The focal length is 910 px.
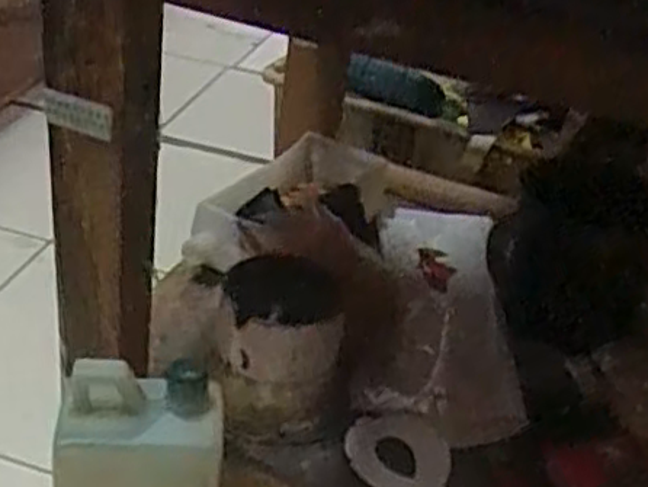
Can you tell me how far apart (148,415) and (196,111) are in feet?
3.104

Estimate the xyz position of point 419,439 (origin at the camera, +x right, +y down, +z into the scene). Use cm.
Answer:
(6.3, 13.0, 61.0)

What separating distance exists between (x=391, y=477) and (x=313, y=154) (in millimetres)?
354

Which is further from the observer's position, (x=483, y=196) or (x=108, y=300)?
(x=483, y=196)

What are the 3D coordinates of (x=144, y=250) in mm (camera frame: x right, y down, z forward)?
(-111, 4, 558)

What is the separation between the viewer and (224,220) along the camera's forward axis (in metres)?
0.726

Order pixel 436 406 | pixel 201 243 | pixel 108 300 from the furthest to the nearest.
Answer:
pixel 201 243
pixel 436 406
pixel 108 300

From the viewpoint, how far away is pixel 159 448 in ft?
1.691

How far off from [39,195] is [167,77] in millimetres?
385

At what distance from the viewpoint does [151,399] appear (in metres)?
0.526

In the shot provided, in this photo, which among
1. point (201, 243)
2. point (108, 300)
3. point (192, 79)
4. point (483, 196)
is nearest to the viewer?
point (108, 300)

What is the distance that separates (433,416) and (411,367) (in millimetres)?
55

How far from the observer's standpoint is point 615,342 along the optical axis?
692mm

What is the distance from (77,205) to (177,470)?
165mm

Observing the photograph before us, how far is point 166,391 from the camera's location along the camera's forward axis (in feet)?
1.730

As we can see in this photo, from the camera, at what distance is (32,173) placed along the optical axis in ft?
3.489

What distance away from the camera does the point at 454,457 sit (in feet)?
1.958

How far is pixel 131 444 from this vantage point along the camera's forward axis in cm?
51.1

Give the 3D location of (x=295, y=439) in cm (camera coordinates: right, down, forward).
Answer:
(-1.9, 12.8, 59.8)

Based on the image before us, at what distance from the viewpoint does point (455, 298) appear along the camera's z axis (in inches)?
29.13

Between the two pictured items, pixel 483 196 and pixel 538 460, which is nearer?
pixel 538 460

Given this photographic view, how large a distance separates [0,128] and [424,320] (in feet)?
2.317
